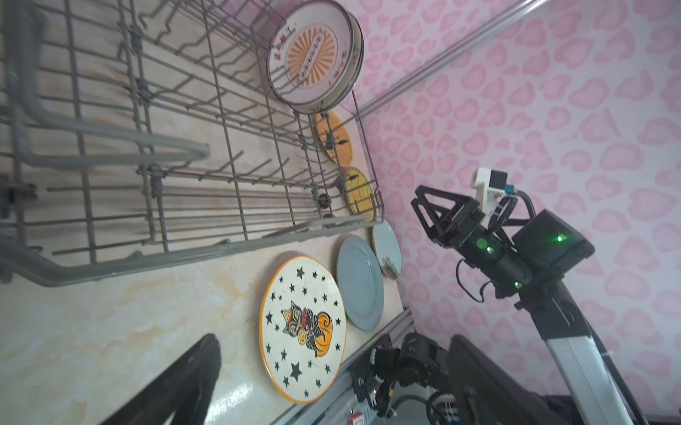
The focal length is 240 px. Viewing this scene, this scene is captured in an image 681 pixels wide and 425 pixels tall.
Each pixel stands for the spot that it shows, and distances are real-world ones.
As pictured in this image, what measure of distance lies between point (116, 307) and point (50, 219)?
0.101 metres

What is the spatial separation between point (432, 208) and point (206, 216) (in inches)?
13.51

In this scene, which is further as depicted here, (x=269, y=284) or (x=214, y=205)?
(x=269, y=284)

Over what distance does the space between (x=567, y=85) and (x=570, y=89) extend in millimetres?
12

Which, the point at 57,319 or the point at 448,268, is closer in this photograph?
the point at 57,319

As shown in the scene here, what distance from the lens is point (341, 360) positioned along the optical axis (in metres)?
0.471

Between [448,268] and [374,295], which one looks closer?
[374,295]

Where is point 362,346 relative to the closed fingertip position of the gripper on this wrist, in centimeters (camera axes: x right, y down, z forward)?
(7.4, 24.6, 46.8)

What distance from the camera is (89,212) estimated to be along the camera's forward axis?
25.0cm

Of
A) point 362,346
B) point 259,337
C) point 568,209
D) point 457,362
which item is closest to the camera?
point 457,362

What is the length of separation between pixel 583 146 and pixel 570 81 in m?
0.168

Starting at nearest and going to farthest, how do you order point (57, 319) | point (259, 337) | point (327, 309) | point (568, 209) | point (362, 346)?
point (57, 319) → point (259, 337) → point (327, 309) → point (362, 346) → point (568, 209)

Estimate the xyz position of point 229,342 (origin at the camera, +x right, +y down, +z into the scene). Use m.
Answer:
(-0.141, 0.169, 0.330)

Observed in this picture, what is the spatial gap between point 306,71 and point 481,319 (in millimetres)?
812

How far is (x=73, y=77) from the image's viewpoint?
0.865 ft

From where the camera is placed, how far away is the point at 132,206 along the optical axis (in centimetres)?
28.4

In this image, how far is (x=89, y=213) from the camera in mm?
250

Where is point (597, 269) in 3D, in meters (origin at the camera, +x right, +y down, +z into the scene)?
(0.671, 0.133, 0.597)

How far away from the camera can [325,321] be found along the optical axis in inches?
18.94

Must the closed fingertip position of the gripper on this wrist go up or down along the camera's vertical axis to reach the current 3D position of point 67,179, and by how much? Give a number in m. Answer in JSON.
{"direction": "up", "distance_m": 0.083}

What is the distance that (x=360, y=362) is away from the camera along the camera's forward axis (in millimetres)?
532

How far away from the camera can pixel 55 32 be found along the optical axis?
0.851ft

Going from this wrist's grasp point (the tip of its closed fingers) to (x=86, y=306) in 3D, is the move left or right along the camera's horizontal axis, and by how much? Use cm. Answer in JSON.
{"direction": "left", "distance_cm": 24.0}

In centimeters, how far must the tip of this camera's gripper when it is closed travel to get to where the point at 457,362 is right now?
4.7

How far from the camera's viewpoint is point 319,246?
549 millimetres

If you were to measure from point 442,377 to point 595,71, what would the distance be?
800 millimetres

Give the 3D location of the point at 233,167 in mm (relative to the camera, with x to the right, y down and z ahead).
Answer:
(-161, -70, 394)
